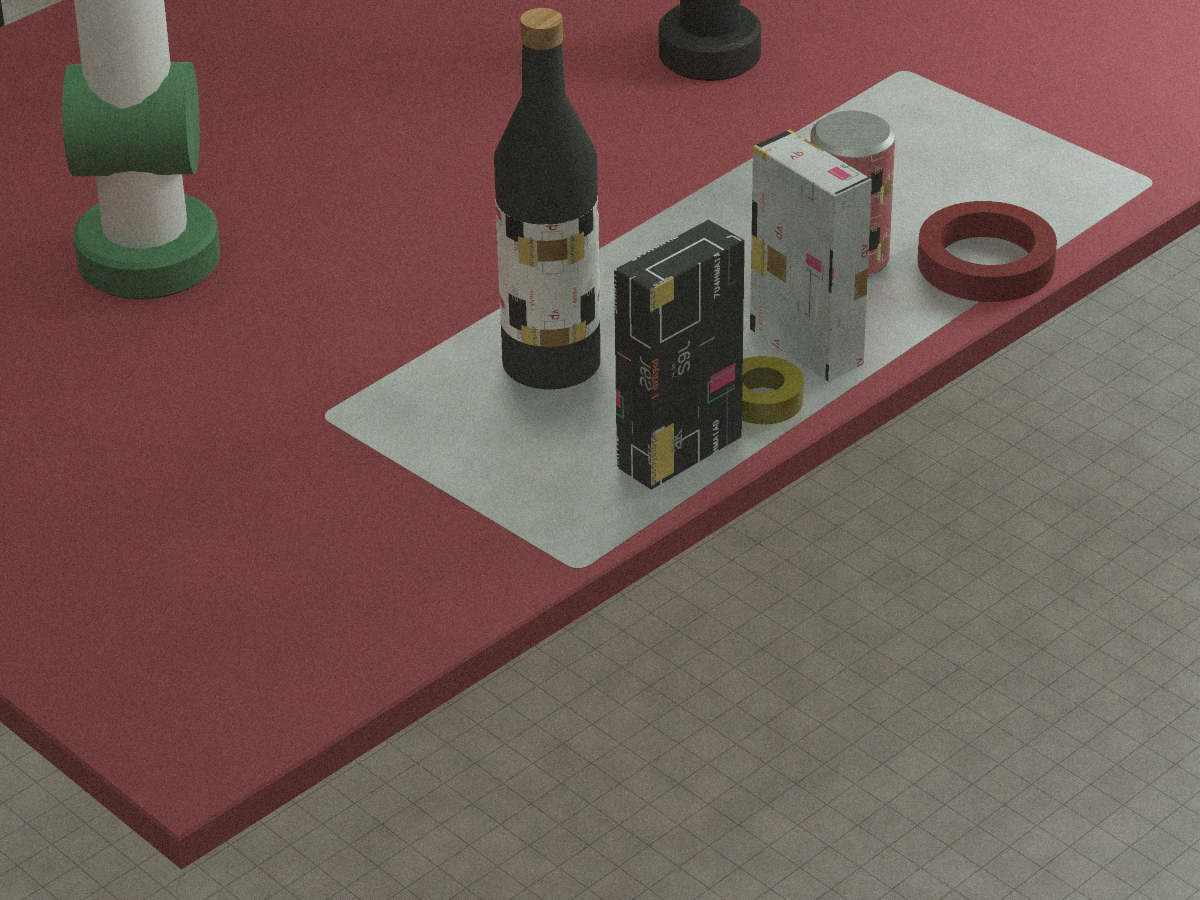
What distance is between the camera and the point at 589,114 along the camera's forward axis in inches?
108.45

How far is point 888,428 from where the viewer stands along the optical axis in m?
3.885

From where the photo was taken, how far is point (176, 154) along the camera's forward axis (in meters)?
2.473

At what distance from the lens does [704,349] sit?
90.61 inches

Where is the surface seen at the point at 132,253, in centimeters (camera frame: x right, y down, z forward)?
(-37.0, -15.6, 253.1)

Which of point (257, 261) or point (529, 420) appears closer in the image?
point (529, 420)

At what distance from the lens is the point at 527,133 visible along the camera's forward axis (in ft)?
7.600

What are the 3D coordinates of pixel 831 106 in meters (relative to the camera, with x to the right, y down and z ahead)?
(0.200, -0.297, 2.759)

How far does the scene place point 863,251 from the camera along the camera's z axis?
7.833ft

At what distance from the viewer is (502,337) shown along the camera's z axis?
8.007ft

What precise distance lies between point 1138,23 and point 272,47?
2.545 ft

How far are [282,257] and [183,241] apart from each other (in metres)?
0.086

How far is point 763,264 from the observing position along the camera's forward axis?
8.015ft

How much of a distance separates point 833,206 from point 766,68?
497 millimetres

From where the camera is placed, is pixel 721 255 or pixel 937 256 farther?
pixel 937 256

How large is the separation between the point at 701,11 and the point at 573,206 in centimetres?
48.8

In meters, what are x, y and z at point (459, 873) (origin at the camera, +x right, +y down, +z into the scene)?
(-0.145, 0.436, 3.291)

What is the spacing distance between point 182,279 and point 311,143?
0.788 feet

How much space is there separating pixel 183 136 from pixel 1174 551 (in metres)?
1.613

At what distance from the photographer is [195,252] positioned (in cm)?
253.6
